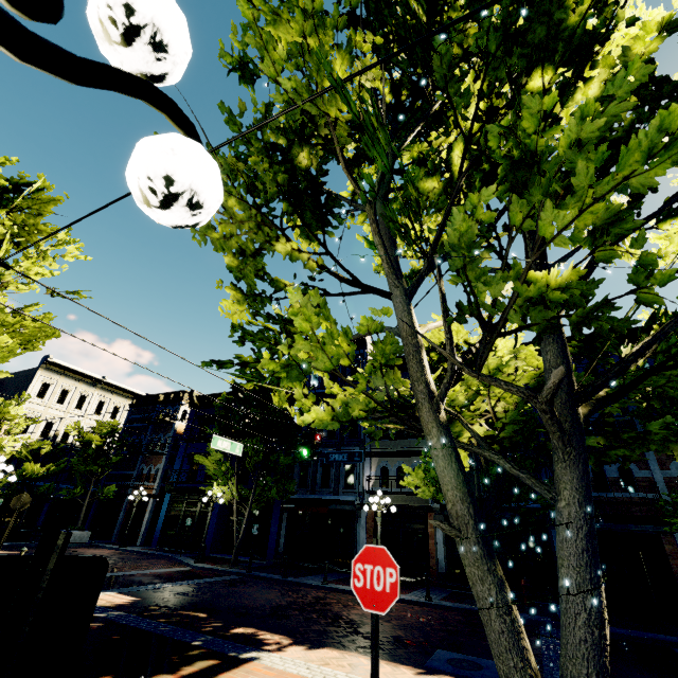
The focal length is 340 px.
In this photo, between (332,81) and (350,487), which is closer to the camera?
(332,81)

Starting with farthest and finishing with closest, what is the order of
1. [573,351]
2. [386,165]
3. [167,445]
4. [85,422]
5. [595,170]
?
[85,422], [167,445], [573,351], [595,170], [386,165]

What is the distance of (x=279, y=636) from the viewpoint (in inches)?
307

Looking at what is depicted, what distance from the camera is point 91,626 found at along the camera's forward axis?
745cm

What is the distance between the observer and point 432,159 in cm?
375

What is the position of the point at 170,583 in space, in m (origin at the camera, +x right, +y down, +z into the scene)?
(-6.37, 9.20, 12.77)

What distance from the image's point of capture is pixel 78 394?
105ft

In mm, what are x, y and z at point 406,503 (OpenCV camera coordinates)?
(3646, 8929, 18375)

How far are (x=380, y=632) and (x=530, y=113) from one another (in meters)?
11.1

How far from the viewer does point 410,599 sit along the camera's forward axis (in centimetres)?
1238

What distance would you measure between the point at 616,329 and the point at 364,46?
3149 mm

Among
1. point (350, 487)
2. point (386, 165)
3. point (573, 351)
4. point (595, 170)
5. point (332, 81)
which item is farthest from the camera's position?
point (350, 487)

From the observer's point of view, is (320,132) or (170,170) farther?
(320,132)

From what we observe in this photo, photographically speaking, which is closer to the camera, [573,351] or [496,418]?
[496,418]

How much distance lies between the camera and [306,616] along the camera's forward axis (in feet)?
31.8

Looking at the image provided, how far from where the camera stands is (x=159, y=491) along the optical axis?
26.9 m

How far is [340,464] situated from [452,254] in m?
20.6

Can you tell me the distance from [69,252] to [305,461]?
17.2 metres

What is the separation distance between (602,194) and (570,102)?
174 cm

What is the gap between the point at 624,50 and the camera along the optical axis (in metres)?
2.28

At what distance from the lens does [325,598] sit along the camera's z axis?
1230cm

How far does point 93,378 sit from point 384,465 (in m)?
29.8

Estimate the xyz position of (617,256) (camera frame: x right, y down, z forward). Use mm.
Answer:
(1240, -366, 1512)
